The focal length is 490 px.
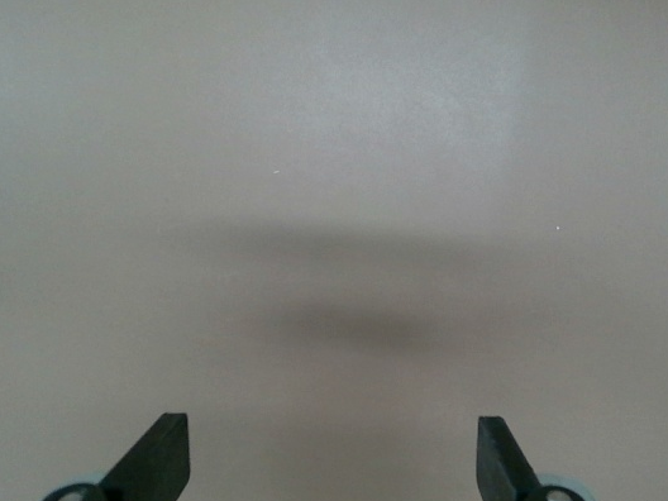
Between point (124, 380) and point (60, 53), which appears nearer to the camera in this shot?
point (60, 53)

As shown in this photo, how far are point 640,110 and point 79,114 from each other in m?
0.529

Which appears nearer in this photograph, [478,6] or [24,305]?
[478,6]

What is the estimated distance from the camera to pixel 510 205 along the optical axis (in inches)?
18.05

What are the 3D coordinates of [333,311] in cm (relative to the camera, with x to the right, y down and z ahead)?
(0.0, 6.2, 49.6)

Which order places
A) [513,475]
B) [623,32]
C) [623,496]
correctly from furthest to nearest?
[623,496]
[623,32]
[513,475]

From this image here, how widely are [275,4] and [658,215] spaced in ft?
1.346

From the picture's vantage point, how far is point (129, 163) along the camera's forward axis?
485mm

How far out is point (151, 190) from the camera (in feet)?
1.602

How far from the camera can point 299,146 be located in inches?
18.35

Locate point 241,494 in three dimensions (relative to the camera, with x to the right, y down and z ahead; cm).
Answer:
(-10.1, 26.7, 54.7)

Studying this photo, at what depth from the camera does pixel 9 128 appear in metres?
0.489

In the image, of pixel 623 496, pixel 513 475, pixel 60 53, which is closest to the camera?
pixel 513 475

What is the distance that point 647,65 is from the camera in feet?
1.382

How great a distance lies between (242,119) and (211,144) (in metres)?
0.038

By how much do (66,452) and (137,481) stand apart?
52.5 centimetres

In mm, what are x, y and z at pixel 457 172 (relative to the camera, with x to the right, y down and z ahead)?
(117, -74, 457)

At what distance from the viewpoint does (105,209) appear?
49.6 cm

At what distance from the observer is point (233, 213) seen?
0.485 m

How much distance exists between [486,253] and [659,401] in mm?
241

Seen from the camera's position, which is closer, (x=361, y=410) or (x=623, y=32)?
(x=623, y=32)

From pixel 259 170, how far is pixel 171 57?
13.1cm

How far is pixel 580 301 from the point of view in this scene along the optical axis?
0.470 meters
